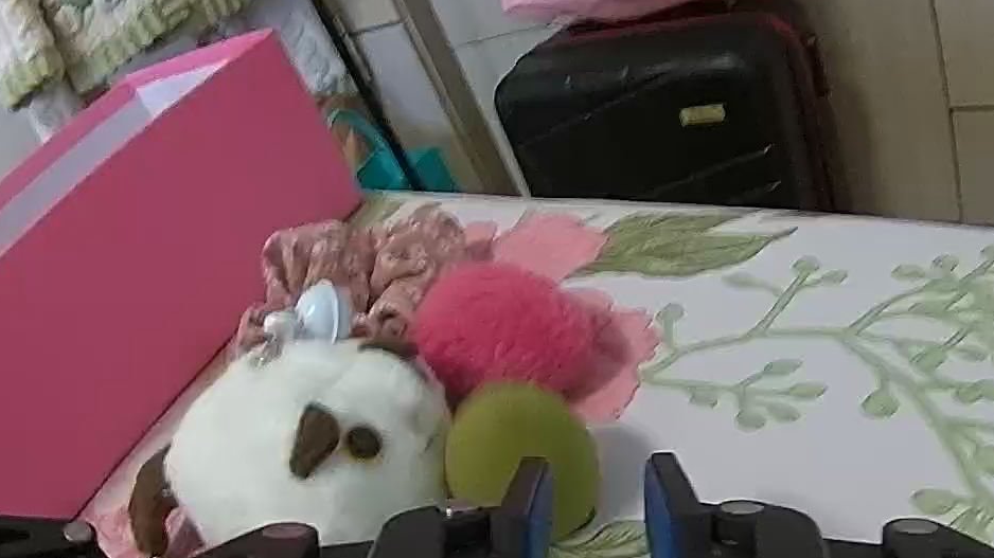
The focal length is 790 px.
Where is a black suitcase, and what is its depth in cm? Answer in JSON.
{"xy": [694, 108], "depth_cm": 79.7}
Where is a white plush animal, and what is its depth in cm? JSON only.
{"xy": [329, 437], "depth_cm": 18.4}
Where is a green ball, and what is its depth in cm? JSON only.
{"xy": [506, 424], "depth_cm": 18.5}
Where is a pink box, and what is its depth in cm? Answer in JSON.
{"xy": [47, 327], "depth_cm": 27.8}
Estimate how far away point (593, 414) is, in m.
0.239
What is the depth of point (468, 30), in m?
1.122
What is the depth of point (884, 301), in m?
0.235
